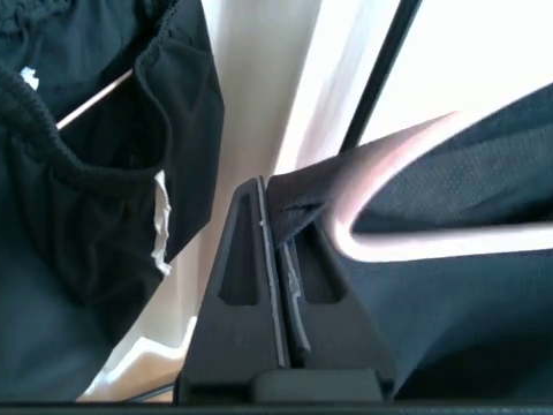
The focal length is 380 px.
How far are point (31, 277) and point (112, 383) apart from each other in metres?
0.966

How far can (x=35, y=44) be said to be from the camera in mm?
238

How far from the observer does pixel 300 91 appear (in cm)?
61.6

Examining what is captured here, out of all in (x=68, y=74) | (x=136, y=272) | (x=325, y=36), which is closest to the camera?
(x=68, y=74)

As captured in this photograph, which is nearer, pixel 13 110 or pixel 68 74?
pixel 13 110

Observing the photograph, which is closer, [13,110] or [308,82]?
[13,110]

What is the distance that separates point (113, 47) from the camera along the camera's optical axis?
309 mm

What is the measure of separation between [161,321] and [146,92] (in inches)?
35.62

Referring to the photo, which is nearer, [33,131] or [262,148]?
[33,131]

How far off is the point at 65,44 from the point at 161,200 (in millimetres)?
144

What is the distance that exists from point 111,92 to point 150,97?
0.160 feet

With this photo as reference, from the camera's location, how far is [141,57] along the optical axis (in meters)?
0.282

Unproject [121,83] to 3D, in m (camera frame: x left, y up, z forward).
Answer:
(0.135, 0.108, 0.313)

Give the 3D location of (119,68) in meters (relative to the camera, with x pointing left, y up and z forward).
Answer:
(0.140, 0.124, 0.319)

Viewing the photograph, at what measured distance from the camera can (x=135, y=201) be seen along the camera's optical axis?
11.29 inches

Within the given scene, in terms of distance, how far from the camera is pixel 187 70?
36.5 cm

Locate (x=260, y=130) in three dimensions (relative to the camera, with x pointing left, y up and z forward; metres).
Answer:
(0.029, 0.135, 0.659)

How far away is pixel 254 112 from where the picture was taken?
2.057 ft

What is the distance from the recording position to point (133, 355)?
110.6cm

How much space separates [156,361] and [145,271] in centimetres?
86.4

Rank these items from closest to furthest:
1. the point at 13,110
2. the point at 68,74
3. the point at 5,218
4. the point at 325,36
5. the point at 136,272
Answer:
the point at 13,110 < the point at 5,218 < the point at 68,74 < the point at 136,272 < the point at 325,36

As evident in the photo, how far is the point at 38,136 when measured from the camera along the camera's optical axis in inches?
7.33

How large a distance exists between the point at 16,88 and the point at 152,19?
0.198 meters
